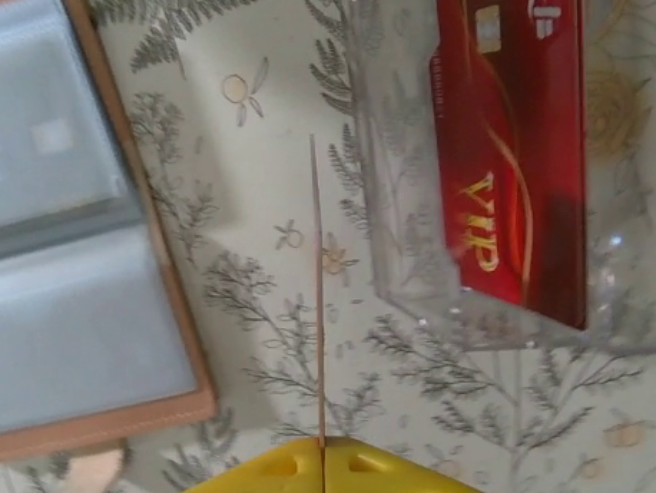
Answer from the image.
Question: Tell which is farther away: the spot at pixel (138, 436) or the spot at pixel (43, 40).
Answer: The spot at pixel (138, 436)

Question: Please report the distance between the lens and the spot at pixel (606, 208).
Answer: 186 millimetres

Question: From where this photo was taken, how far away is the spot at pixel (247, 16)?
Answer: 171 millimetres

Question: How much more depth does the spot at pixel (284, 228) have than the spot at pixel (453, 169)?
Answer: 29 millimetres

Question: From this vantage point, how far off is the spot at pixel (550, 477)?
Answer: 216 millimetres

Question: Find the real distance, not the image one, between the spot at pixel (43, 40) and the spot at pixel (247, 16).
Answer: 60 millimetres

